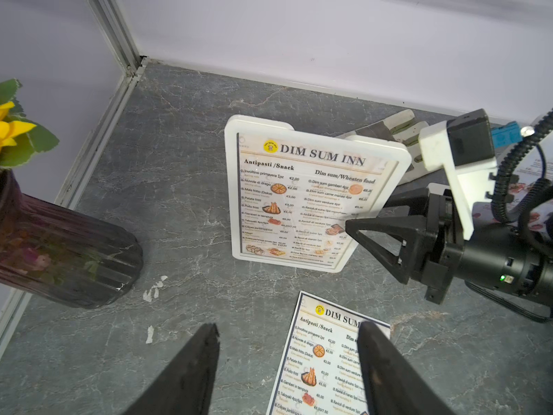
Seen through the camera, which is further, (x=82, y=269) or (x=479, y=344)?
(x=479, y=344)

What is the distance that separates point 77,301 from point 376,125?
0.56 metres

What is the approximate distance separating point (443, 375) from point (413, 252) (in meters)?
0.24

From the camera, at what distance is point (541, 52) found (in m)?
0.43

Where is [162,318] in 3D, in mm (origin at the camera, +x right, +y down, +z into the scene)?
(-156, 143, 326)

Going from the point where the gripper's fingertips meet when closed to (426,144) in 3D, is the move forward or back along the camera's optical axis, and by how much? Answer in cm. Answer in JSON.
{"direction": "forward", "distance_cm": 9.0}

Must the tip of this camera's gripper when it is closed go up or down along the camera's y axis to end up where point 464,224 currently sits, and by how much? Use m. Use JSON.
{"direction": "up", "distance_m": 0.036}

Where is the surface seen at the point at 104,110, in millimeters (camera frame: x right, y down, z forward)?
(-343, -180, 472)

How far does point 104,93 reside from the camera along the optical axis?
0.48 meters

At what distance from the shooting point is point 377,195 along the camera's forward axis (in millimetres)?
243

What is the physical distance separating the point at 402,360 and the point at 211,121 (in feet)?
1.54

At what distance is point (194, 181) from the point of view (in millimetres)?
408

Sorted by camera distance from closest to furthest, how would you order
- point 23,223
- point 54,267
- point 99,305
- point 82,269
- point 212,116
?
1. point 23,223
2. point 54,267
3. point 82,269
4. point 99,305
5. point 212,116

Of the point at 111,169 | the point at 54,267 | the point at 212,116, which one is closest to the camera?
the point at 54,267

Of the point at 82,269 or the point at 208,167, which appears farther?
the point at 208,167

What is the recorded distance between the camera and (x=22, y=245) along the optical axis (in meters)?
0.21

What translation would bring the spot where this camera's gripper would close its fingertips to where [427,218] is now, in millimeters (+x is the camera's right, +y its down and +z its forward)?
(136, -40, 115)

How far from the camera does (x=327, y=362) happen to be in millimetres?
320

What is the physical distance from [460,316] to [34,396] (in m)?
0.58

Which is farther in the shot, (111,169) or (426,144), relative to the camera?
(111,169)

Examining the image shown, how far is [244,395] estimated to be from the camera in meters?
0.30

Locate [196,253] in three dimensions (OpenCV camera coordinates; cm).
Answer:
(-12.3, 6.6, 36.2)

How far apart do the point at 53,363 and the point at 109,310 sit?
0.07 m

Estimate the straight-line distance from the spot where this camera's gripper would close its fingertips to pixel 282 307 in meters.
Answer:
0.26

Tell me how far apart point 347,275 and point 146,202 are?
1.127ft

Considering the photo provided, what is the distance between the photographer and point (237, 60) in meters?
0.52

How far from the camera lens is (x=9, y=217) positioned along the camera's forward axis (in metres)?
0.20
